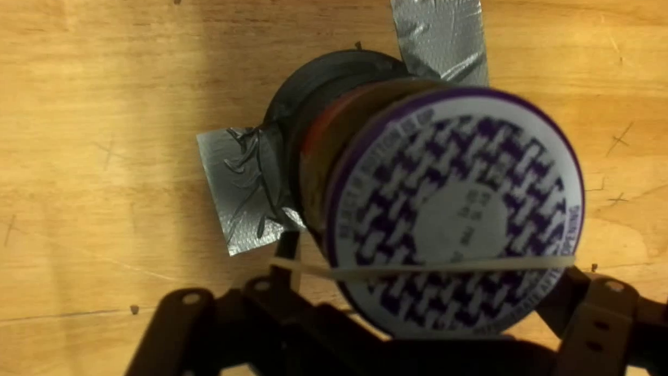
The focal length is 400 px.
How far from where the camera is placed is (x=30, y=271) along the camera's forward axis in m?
0.219

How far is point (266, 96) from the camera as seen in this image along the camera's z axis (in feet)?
0.705

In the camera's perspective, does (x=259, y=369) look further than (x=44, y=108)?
No

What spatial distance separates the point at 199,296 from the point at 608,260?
28.0 cm

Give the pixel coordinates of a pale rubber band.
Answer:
[450,266]

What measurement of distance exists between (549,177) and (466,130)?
0.025m

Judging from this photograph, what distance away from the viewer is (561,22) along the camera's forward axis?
228mm

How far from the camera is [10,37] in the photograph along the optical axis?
191 mm

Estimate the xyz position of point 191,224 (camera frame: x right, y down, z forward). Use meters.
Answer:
(-0.081, 0.021, 0.226)

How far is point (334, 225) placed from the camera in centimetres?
9.4

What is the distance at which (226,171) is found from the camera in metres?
0.221

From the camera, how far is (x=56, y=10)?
7.54 inches

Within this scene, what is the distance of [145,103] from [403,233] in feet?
0.554

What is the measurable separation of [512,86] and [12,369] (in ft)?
1.098

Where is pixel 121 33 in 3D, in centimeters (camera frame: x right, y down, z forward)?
(-10.5, -7.6, 19.8)

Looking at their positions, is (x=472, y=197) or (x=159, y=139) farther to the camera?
(x=159, y=139)

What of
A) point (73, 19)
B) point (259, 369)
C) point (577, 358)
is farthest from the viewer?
point (73, 19)

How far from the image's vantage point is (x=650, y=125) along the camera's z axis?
0.253m
